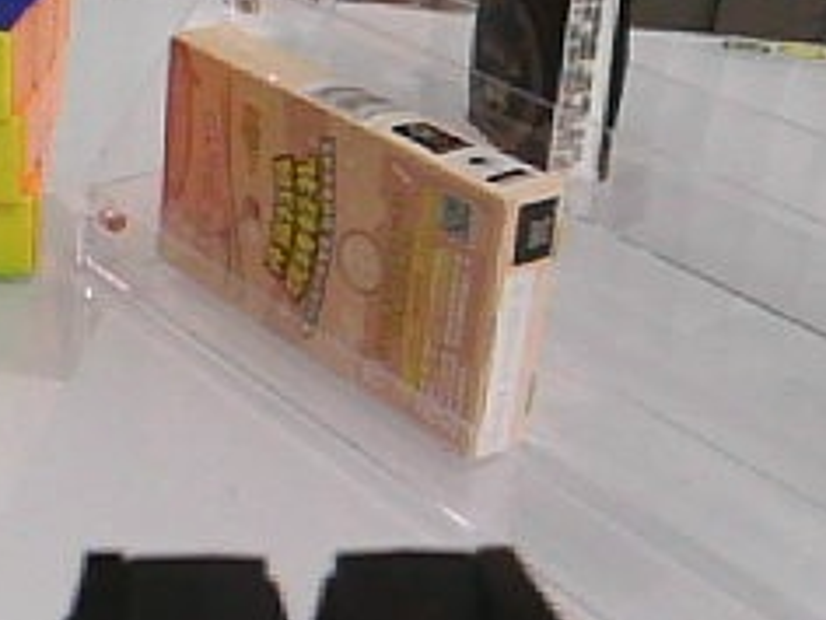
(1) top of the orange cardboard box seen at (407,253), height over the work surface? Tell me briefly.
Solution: Its top is 0.089 metres up.
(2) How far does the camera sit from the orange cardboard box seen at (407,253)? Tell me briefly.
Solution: That's 0.490 metres.
